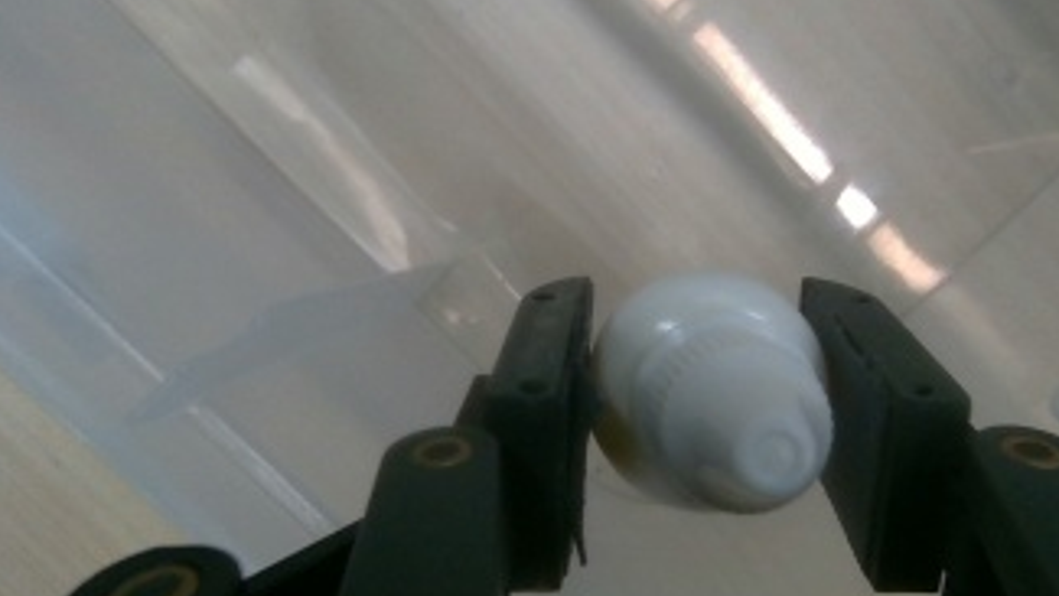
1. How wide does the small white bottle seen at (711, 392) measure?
2.8 cm.
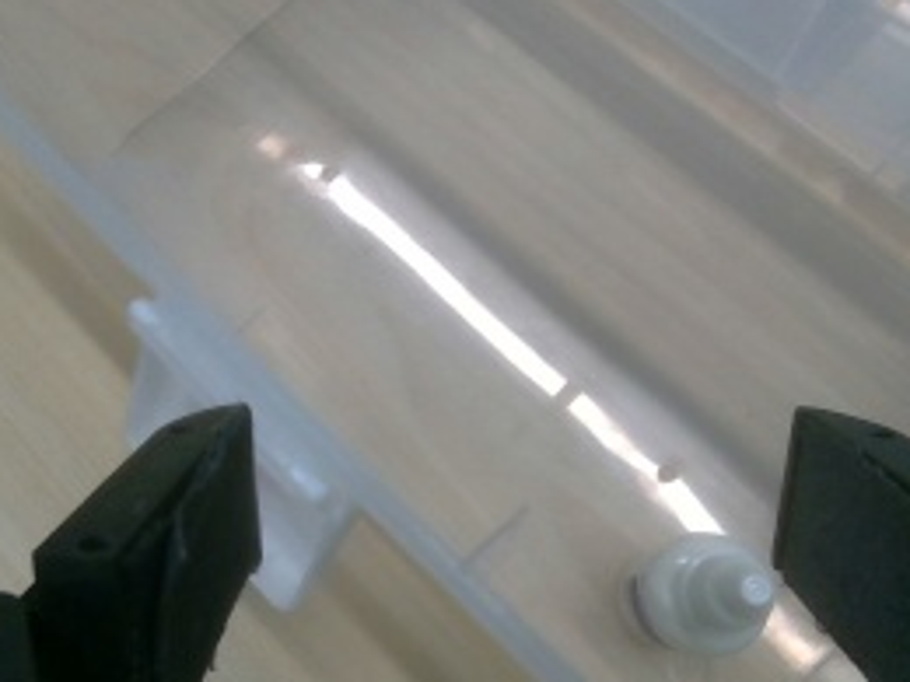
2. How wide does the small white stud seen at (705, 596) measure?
4.3 cm.
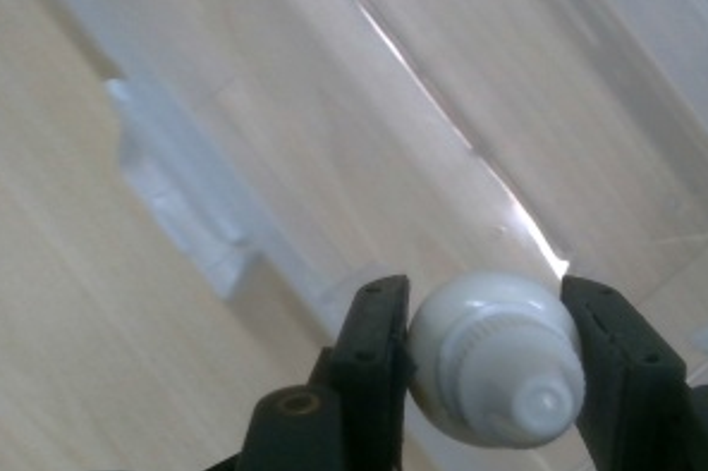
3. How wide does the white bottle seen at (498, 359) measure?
2.8 cm.
